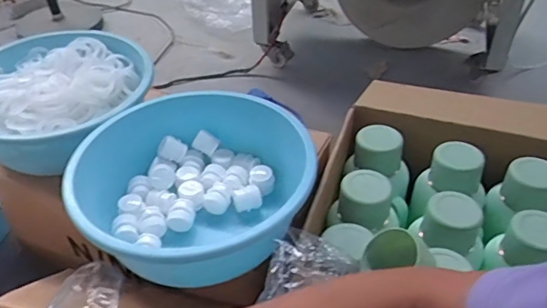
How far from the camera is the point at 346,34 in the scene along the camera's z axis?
1.852 m

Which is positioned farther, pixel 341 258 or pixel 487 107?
pixel 487 107

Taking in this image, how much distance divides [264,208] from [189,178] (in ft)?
0.455

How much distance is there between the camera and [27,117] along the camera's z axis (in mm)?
862

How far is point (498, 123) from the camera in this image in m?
1.084

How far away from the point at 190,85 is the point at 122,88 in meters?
0.681

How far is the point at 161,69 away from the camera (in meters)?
1.765

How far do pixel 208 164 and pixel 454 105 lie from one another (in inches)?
21.29

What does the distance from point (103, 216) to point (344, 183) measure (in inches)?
15.62

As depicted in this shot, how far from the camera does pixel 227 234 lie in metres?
0.796

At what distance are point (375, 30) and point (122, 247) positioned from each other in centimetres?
128.7

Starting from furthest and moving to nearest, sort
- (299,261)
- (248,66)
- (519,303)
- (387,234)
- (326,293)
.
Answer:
(248,66)
(387,234)
(299,261)
(326,293)
(519,303)

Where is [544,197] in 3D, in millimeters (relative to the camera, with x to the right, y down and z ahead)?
(450, 71, 829)

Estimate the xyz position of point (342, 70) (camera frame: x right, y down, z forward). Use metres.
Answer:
(0.238, -0.287, 1.701)

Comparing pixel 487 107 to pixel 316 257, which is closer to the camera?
pixel 316 257

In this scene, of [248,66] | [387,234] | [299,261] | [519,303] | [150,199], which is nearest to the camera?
[519,303]

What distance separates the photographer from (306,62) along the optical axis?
67.50 inches

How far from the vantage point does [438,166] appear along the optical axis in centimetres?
87.9

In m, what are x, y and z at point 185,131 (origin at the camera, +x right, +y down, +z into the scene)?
(-0.159, -0.041, 0.889)

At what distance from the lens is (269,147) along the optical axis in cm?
87.5

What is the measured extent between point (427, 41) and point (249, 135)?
3.541 ft

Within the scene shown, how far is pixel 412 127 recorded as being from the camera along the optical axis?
0.946m
